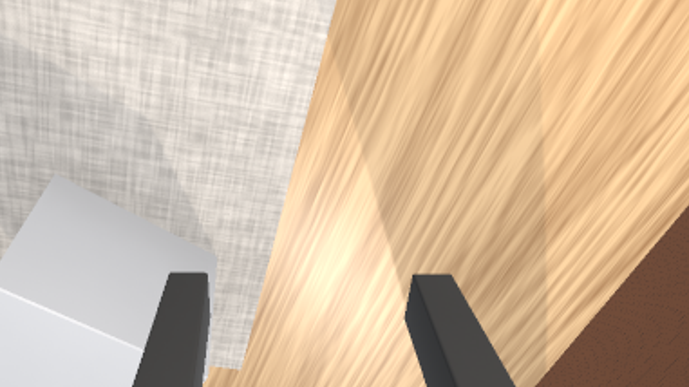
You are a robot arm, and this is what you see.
> I'm trying to figure out how much farther back the point at column 458, row 212 is than the point at column 75, row 373. Any idea, in m?
0.102
> I'm trying to figure out how much farther back the point at column 103, row 216 is than the box near column 75, row 304. Any idea, in m?
0.055
> I'm trying to figure out how much farther back the point at column 552, row 353 is than the point at column 107, row 114. Any idea, in m?
0.131
> What's the camera's distance to the point at column 29, row 277, in m?
0.201
